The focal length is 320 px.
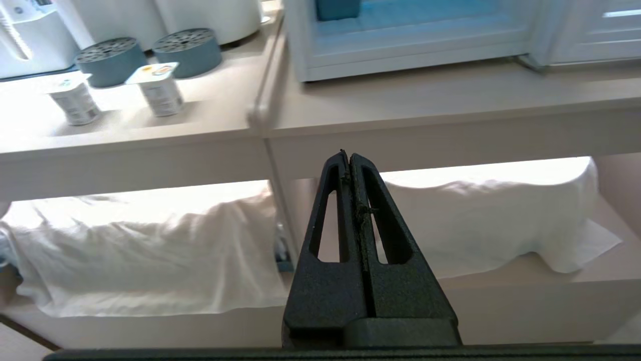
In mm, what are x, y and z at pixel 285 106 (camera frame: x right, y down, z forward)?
(-55, -113, 490)

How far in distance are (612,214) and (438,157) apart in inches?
28.88

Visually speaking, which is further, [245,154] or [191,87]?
[191,87]

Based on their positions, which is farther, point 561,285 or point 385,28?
point 561,285

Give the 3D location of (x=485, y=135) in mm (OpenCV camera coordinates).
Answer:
(230, -65, 457)

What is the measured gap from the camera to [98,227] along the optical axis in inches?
31.83

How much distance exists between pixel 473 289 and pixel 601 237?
0.37 m

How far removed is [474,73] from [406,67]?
4.13 inches

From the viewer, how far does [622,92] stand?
16.83 inches

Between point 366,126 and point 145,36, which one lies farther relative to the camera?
point 145,36

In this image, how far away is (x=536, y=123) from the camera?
1.454 feet

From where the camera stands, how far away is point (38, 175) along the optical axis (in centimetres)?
50.8

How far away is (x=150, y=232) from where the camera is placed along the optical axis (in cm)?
79.3

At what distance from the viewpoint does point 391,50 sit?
48.5 cm

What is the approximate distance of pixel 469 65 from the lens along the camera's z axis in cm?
51.6

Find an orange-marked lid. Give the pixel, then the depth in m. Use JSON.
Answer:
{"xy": [157, 71], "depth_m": 0.484}

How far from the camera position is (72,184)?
0.52m

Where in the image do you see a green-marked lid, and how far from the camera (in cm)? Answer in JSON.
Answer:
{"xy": [73, 100], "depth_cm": 49.1}

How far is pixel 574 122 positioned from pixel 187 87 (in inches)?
23.87
